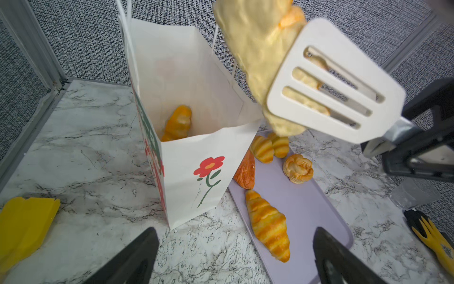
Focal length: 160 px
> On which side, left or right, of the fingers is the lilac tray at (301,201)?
Right.
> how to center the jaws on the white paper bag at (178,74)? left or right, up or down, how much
Left by 10.1 cm and up by 6.6 cm.
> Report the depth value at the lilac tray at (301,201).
44.4 cm.
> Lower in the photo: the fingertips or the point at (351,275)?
The point at (351,275).
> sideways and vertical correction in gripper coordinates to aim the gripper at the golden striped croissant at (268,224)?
Right by 7.7 cm and down by 20.2 cm.
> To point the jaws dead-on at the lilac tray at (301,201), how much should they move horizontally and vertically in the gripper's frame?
Right by 19.4 cm and down by 24.2 cm.
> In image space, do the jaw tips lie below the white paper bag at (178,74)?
Yes.
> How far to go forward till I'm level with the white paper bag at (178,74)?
26.8 cm.
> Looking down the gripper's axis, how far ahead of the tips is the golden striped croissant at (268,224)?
16.9 cm.
